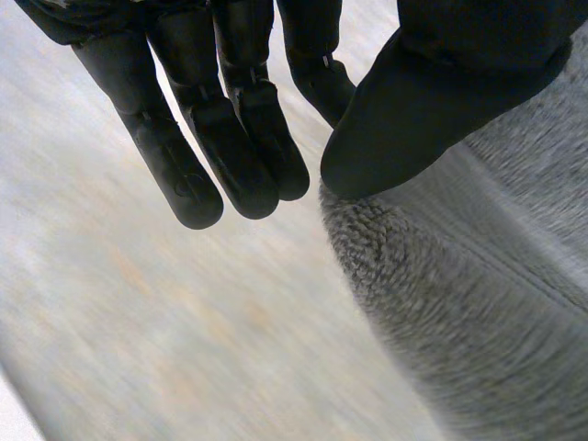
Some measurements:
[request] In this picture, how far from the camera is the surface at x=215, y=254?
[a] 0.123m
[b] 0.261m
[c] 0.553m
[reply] [c]
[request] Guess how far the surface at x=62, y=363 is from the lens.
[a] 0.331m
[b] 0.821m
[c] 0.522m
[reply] [c]
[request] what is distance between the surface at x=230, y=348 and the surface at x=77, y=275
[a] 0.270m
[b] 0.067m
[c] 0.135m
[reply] [a]
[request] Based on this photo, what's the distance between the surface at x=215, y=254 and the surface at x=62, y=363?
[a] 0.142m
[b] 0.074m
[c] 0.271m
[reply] [c]
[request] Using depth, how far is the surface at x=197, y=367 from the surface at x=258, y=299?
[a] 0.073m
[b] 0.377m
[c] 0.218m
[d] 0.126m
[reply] [d]
